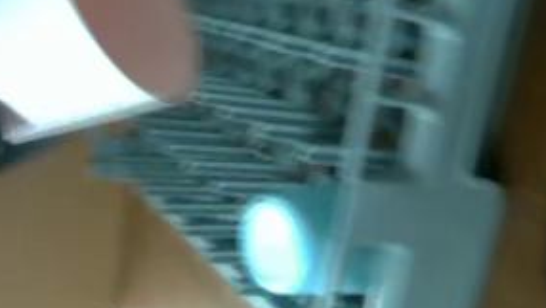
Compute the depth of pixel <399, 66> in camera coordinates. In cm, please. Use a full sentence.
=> Pixel <399, 66> has a depth from the camera of 29.5cm.
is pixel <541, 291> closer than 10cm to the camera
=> no
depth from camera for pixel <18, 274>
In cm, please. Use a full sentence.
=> The camera sees pixel <18, 274> at a depth of 92.4cm.
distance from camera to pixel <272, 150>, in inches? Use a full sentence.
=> The z-distance from the camera to pixel <272, 150> is 21.0in.
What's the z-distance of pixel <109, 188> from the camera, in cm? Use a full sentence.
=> Measured from the camera, pixel <109, 188> is 92.4cm away.
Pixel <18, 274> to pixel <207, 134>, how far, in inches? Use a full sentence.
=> The estimated distance from pixel <207, 134> to pixel <18, 274> is 18.4in.
